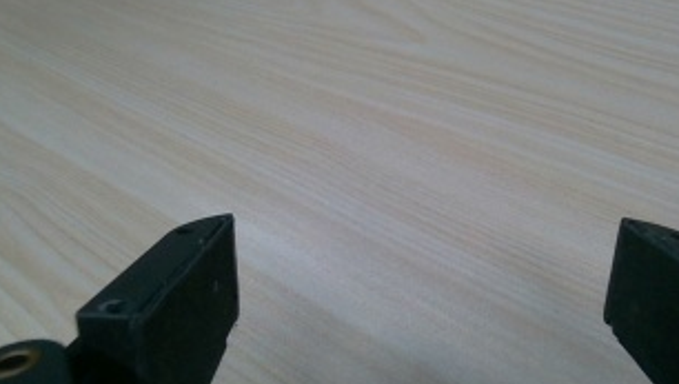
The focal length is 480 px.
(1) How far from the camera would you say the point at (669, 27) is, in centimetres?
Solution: Its depth is about 21.0 cm.
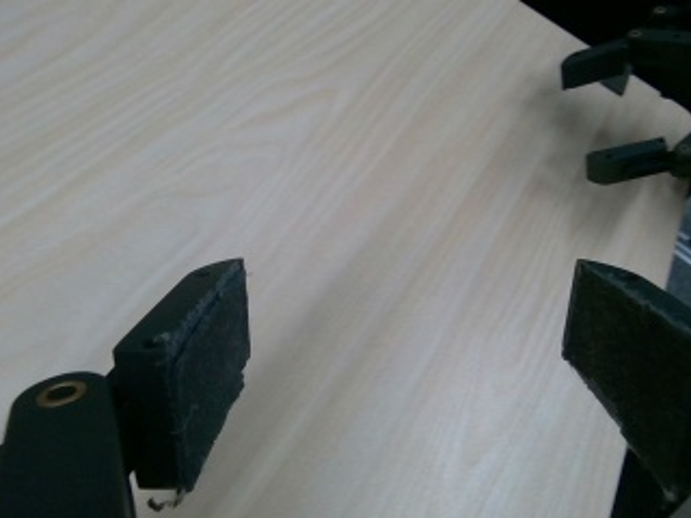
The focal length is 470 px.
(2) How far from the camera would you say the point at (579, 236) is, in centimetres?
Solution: Its depth is about 28.3 cm.
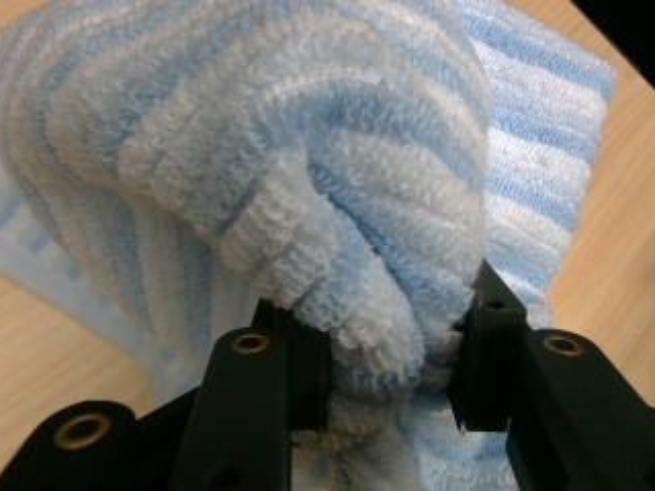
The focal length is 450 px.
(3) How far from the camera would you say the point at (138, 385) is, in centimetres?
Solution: Its depth is about 17.8 cm.
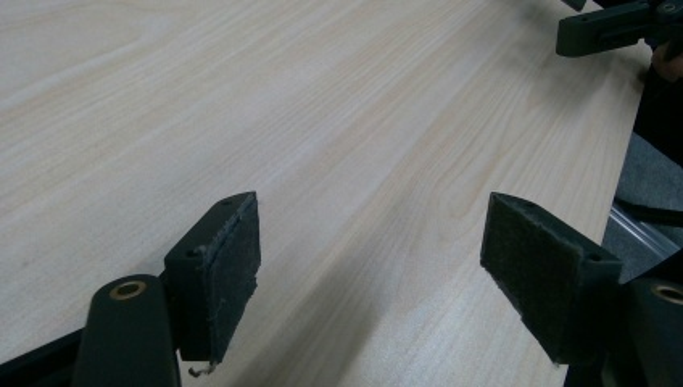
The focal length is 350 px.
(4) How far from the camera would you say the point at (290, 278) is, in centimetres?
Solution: Its depth is about 12.5 cm.
